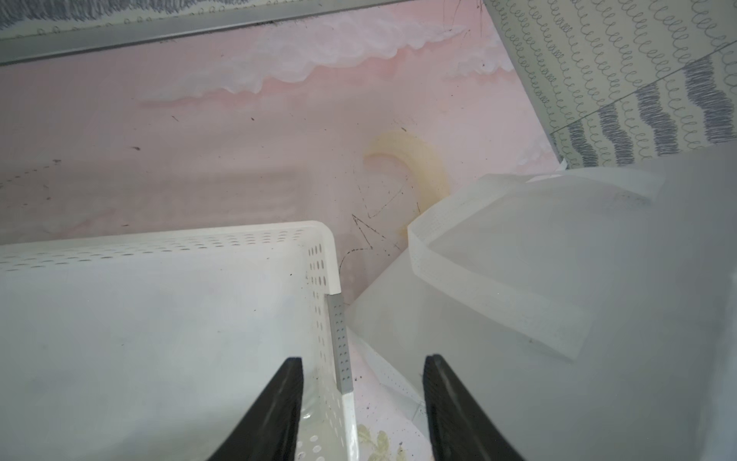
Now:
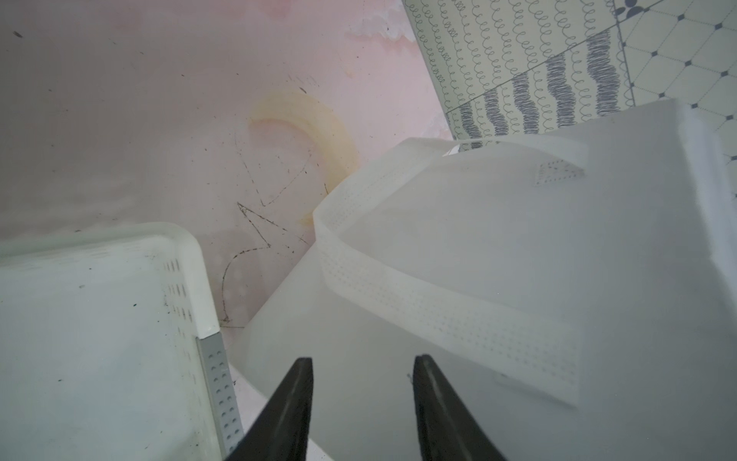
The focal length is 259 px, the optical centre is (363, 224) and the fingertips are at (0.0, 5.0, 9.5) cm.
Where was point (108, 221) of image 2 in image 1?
[276, 220]
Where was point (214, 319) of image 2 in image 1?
[339, 285]
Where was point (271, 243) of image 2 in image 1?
[373, 246]
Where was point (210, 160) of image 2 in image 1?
[337, 184]
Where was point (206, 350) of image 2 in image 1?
[333, 303]
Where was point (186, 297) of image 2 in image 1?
[323, 269]
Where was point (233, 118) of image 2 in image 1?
[353, 155]
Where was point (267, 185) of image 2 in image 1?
[373, 202]
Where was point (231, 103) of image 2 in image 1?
[352, 144]
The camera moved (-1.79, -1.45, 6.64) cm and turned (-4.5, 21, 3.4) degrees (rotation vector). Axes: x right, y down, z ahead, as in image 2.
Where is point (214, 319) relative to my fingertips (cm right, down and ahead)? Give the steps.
Same point in image 1: (339, 285)
Lens distortion: small
Without the rotation = (339, 285) rotated by (4.5, -21, -3.4) degrees = (240, 273)
Parallax in y = 273 - 319 = -46 px
Pixels from centre = 273 - 224 = 49 px
Depth = (focal length * move down - pixels from centre * move ahead) / parallax = (259 * (-1.45) - 49 * 6.64) / (-46) = (-375.55 - 325.36) / (-46) = -700.91 / (-46) = 15.2 cm
Right of the camera ≈ -8.7 cm
Down from the camera ≈ 5.2 cm
From the fingertips = (right, down, depth) - fingertips = (-8.7, 5.2, 15.2) - (0.0, 5.0, 9.5) = (-8.7, 0.2, 5.7) cm
Is that point where the fingertips would close? no
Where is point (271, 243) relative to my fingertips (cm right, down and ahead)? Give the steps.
Same point in image 1: (373, 246)
Lens distortion: small
Without the rotation = (373, 246) rotated by (4.5, -21, -3.4) degrees = (276, 228)
Parallax in y = 228 - 243 = -15 px
Pixels from centre = 228 - 224 = 4 px
Depth = (focal length * move down - pixels from centre * move ahead) / parallax = (259 * (-1.45) - 4 * 6.64) / (-15) = (-375.55 - 26.56) / (-15) = -402.11 / (-15) = 26.8 cm
Right of the camera = (x - centre x) * depth / focal length = (271 - 363) * 26.8 / 259 = -9.5 cm
Down from the camera = (y - centre y) * depth / focal length = (243 - 224) * 26.8 / 259 = 2.0 cm
From the fingertips = (right, down, depth) - fingertips = (-9.5, 2.0, 26.8) - (0.0, 5.0, 9.5) = (-9.5, -3.0, 17.3) cm
Is that point where the fingertips would close? no
